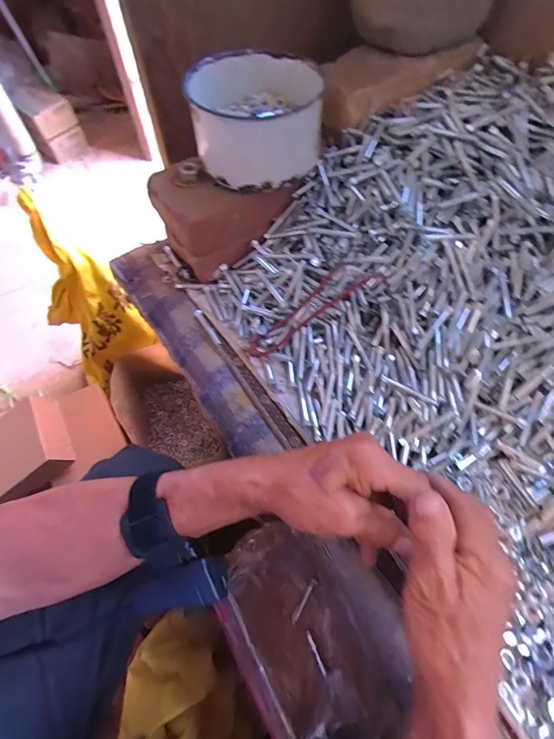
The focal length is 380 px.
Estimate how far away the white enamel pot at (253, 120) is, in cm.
41.4
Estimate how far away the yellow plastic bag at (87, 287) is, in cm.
70.9
